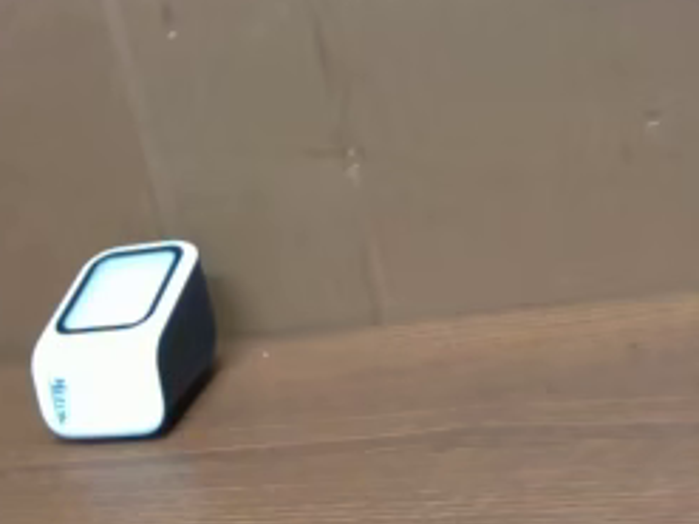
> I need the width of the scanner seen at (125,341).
~11.5 centimeters.
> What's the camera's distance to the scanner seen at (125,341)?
~55.8 centimeters.
